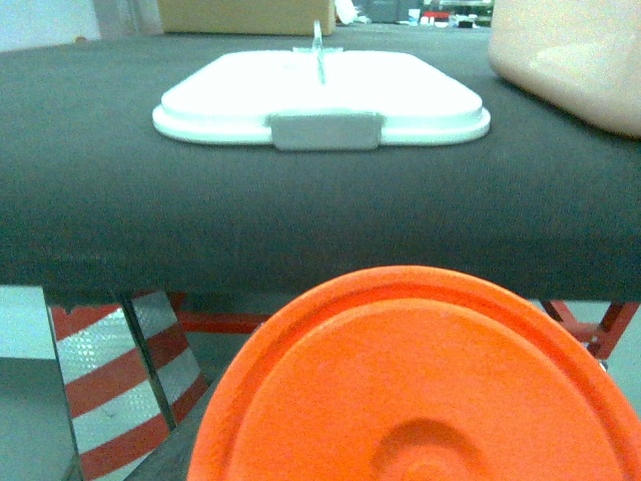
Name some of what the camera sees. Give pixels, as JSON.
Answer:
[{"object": "orange disc", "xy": [421, 386]}, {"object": "white lid", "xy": [321, 95]}]

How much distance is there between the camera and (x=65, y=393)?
628mm

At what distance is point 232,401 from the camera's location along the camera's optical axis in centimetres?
6.9

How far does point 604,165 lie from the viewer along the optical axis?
23.6 centimetres

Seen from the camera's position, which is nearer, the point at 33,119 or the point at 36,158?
the point at 36,158

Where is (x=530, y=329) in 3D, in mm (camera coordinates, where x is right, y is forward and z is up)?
(33, 66, -13)

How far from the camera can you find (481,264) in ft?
0.669

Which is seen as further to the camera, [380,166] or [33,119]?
[33,119]

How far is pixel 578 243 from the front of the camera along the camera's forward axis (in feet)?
0.666

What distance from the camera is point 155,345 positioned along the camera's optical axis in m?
0.634

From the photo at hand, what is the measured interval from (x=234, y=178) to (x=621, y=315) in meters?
1.200

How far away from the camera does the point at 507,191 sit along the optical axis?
0.219 metres

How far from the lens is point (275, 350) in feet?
0.230

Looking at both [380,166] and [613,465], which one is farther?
[380,166]

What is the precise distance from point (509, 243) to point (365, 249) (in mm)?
73

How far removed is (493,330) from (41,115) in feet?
1.190

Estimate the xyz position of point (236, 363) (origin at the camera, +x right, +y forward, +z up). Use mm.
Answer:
(-16, 70, -20)

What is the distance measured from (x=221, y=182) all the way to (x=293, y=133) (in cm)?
5.2
